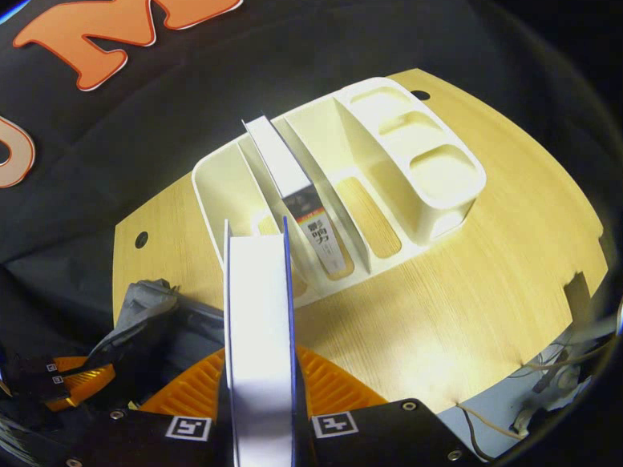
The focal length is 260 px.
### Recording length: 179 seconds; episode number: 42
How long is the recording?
The recording is 179 seconds long.

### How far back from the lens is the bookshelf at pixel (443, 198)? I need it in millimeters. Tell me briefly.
Estimated at 257 millimeters.

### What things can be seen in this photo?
Table, cream organizer, books, gripper, black cloth, cables

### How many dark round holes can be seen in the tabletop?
There are two dark round holes in the tabletop.

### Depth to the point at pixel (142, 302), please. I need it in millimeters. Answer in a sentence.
I'd say 426 millimeters.

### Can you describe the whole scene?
A gripper with orange fingers is holding a book in front of a cream organizer on a light wooden table. Another book already stands in one of the organizer's slots. Black cloth with orange-edged lettering lies behind the table.

